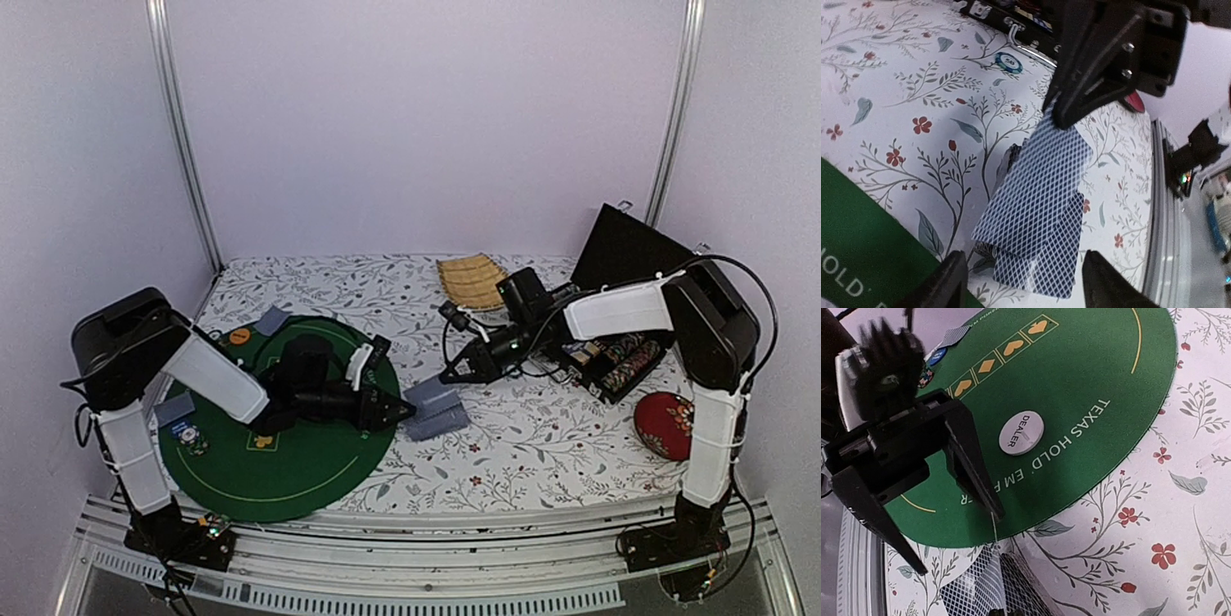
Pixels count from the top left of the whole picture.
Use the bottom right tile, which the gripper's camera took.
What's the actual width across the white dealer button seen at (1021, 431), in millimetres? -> About 47 millimetres across.
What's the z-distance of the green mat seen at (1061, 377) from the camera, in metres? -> 0.236 metres or so.
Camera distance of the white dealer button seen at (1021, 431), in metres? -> Roughly 0.234 metres from the viewpoint.
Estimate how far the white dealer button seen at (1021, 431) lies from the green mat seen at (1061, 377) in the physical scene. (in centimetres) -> I get 7.1 centimetres.
